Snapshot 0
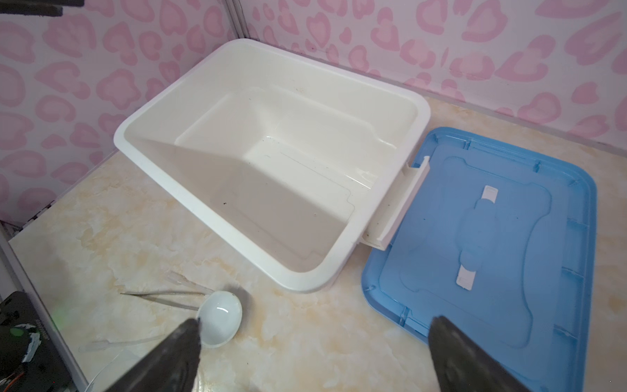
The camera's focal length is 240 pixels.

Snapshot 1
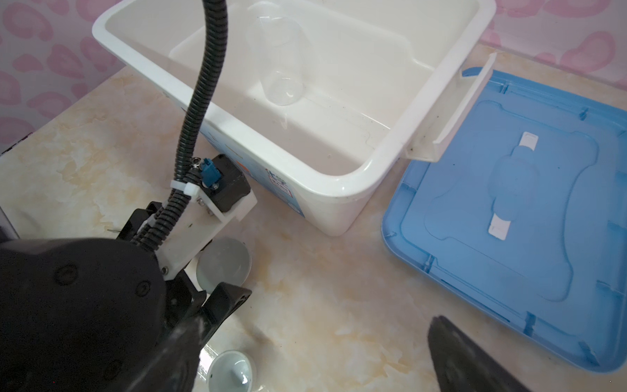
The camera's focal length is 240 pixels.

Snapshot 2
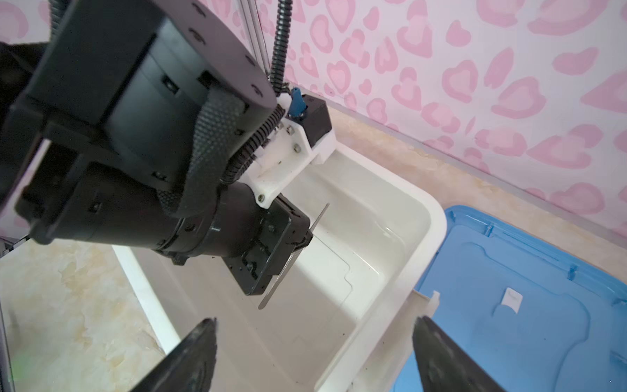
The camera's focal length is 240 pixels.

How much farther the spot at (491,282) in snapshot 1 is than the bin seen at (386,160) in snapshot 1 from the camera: 12 cm.
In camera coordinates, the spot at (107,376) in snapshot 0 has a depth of 32 cm.
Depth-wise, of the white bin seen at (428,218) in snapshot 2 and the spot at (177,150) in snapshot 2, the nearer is the spot at (177,150) in snapshot 2.
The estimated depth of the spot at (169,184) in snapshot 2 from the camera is 10 cm.
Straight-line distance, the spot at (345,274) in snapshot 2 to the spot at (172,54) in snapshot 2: 33 cm.
